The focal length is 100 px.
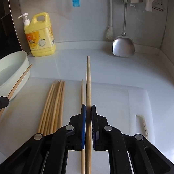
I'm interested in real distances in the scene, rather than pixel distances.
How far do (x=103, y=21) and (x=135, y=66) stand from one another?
0.248 meters

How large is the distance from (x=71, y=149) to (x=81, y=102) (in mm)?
174

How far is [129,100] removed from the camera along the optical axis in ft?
0.773

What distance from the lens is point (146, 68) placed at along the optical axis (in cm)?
33.8

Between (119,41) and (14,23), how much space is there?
1.747ft

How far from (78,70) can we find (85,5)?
0.987ft

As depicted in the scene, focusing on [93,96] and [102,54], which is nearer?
[93,96]

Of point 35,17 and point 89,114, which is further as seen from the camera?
point 35,17

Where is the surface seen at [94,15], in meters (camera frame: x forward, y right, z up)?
(0.368, 0.035, 0.319)

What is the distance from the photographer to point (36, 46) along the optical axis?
0.417 metres

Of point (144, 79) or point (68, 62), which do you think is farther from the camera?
point (68, 62)

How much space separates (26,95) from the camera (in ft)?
0.883

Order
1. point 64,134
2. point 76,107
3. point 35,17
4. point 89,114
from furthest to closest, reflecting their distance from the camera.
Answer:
1. point 35,17
2. point 76,107
3. point 89,114
4. point 64,134

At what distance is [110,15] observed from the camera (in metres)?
0.343

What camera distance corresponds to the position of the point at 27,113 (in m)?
0.226

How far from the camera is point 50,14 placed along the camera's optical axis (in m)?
0.375

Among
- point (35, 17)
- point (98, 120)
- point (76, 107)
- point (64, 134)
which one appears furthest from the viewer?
point (35, 17)

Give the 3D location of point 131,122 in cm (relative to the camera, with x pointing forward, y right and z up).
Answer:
(19.5, 9.6, -7.8)

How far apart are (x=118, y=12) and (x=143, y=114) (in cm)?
41.1

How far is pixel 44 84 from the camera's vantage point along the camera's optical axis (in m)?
0.298

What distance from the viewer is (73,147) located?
66mm

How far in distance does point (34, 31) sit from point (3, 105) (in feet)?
1.248

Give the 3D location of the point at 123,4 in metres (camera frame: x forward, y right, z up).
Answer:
(0.302, 0.155, 0.352)
